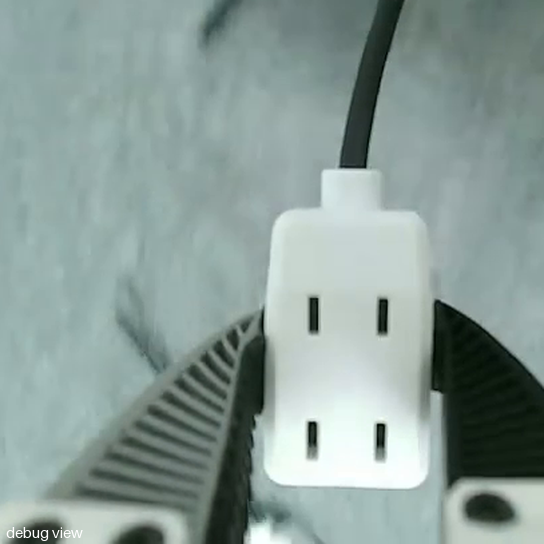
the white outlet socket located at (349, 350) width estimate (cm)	3.3
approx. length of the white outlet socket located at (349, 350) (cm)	6.2
